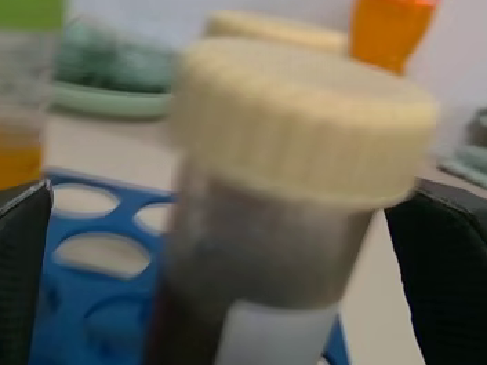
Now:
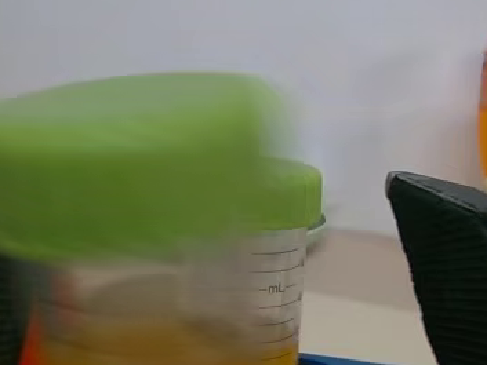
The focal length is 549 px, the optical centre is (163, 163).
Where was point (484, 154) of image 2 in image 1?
[352, 40]
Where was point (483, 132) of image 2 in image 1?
[354, 18]
